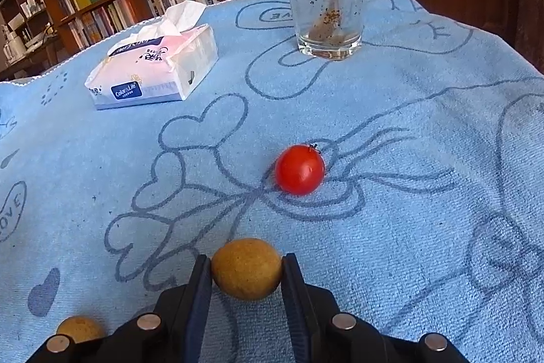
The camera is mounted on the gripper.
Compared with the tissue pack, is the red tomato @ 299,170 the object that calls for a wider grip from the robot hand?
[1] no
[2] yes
1
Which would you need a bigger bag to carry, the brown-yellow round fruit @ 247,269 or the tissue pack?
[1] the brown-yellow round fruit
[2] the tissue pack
2
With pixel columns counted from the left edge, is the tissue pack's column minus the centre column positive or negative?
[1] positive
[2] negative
2
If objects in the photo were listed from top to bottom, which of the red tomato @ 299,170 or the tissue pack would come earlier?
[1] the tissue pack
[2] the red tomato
1
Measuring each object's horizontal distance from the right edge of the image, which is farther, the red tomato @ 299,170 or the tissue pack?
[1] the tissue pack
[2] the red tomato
1
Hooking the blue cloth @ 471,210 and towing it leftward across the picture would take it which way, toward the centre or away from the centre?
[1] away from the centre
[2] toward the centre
2
